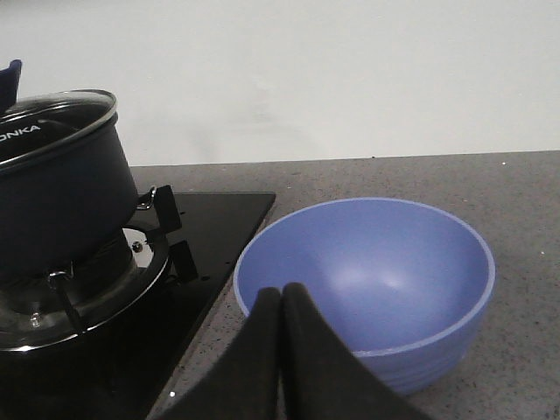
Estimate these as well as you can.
As far as I can tell, the spot at <119, 248> is 38.0cm from the camera.
As far as I can tell, the spot at <426, 89> is 50.6cm from the camera.
As far as I can tell, the spot at <319, 344> is 8.2cm from the camera.
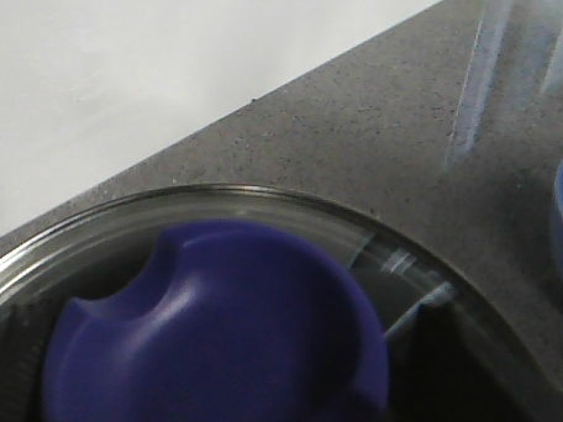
As far as I can tell, the spot at <529, 254> is 38.5cm from the camera.
As far as I can tell, the spot at <159, 306> is 11.9cm from the camera.
As far as I can tell, the spot at <498, 159> is 45.0cm from the camera.
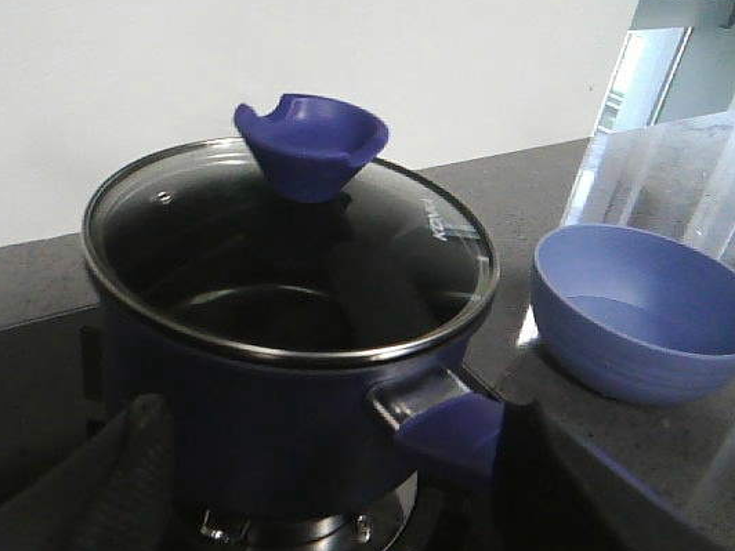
As far as I can tell, the spot at <580, 49> is 74.9cm from the camera.
As far as I can tell, the spot at <640, 443> is 42.2cm from the camera.
As far as I can tell, the spot at <359, 519> is 31.9cm from the camera.
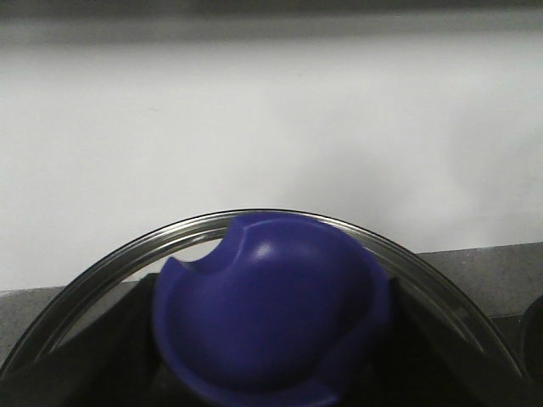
As far as I can tell, the spot at <223, 315> is 10.7cm from the camera.
As far as I can tell, the spot at <221, 86> is 35.6cm from the camera.
As far as I can tell, the spot at <284, 363> is 10.2cm from the camera.
